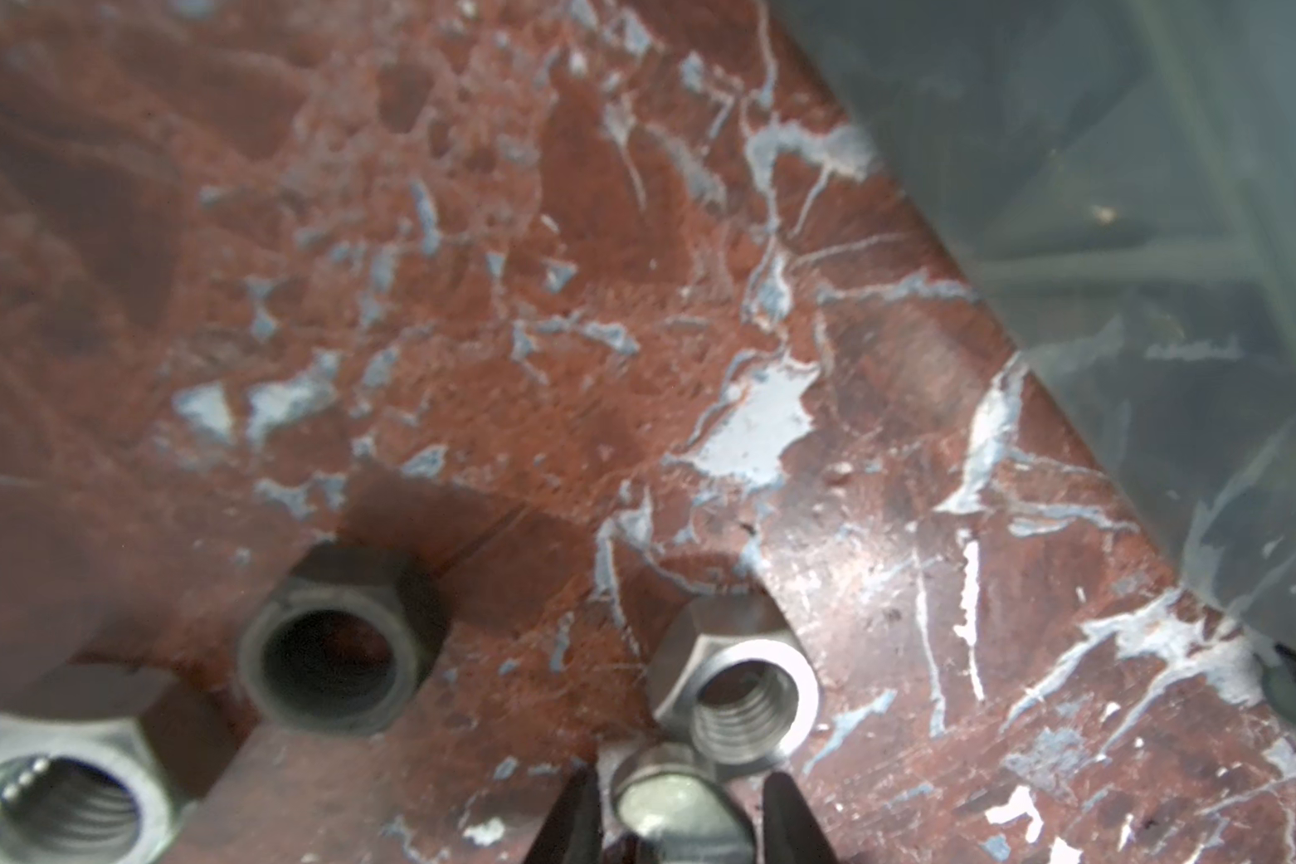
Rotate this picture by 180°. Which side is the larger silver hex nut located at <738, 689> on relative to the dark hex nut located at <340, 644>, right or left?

left

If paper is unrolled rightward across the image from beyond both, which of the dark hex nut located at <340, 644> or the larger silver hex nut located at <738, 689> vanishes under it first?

the dark hex nut

